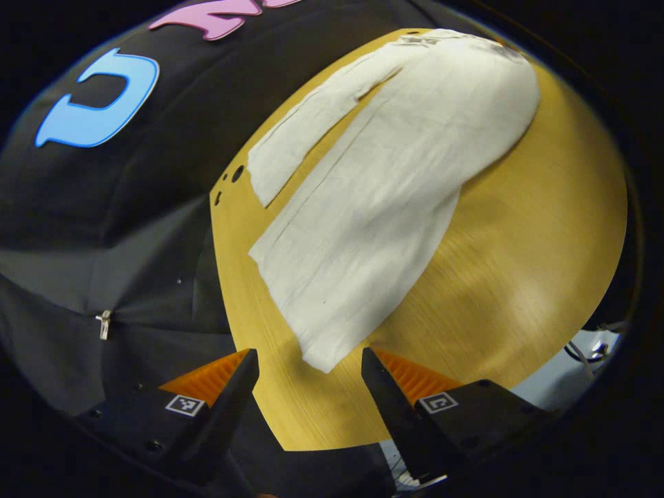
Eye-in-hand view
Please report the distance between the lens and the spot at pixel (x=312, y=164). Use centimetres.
31.1 centimetres
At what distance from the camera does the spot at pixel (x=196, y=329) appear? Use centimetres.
56.7 centimetres
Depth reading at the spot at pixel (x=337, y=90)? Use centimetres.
34.6 centimetres
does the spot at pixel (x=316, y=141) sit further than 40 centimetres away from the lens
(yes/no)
No
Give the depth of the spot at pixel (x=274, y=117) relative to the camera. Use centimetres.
49.9 centimetres
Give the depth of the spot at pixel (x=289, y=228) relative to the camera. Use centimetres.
28.8 centimetres
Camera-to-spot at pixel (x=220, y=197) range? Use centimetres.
52.2 centimetres
